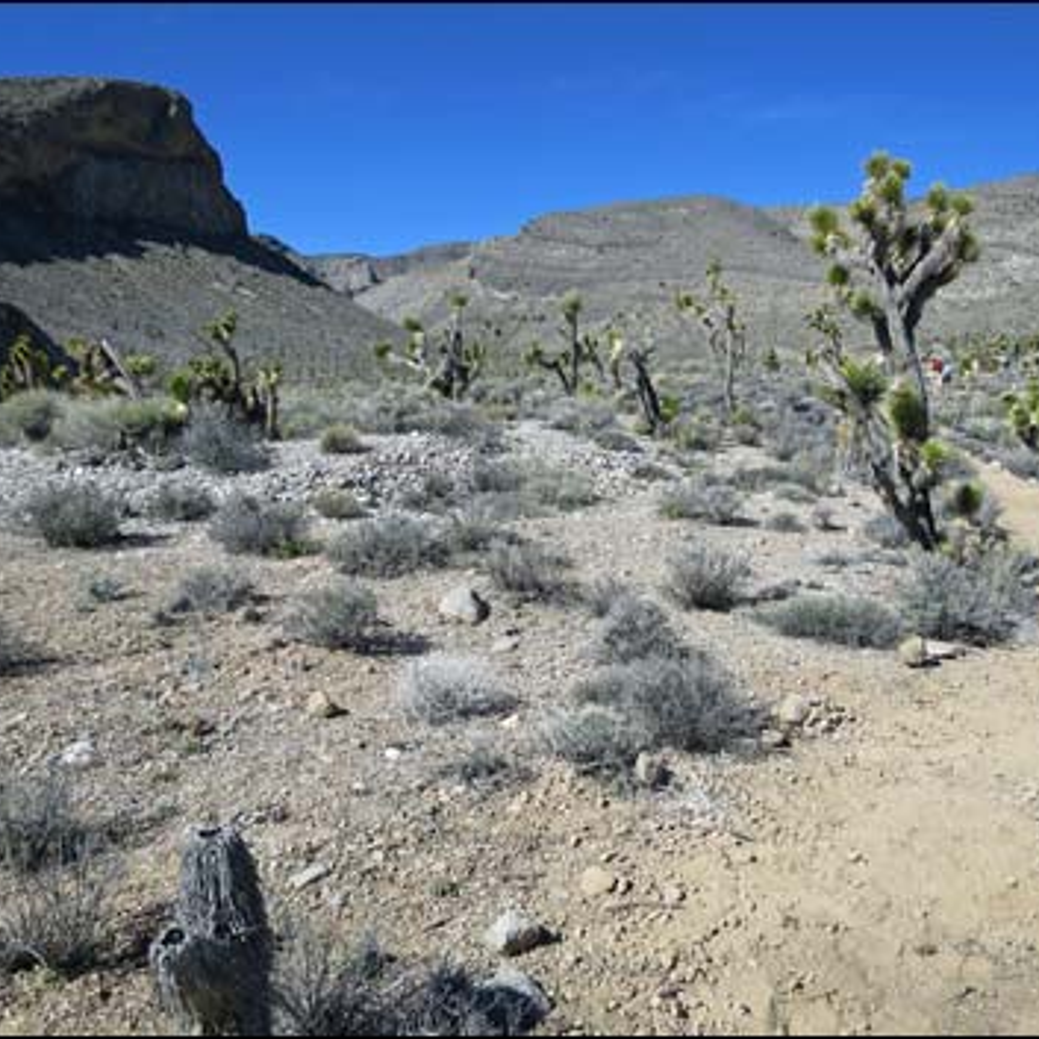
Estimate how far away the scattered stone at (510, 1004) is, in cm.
343.8
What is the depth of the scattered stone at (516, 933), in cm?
379.7
